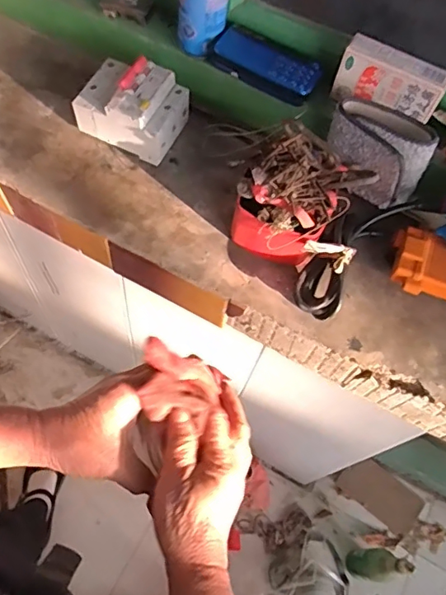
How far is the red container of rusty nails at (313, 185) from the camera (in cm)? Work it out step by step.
Opposite edges: (323, 141), (250, 252)
True size ≈ 13.4 cm
Size in pixels = √((323 − 250)² + (252 − 141)²) = 133 px
Focal length ≈ 510 px
Distance = focal length × true size ÷ size in pixels = 510 × 13.4 ÷ 133 = 51.4 cm
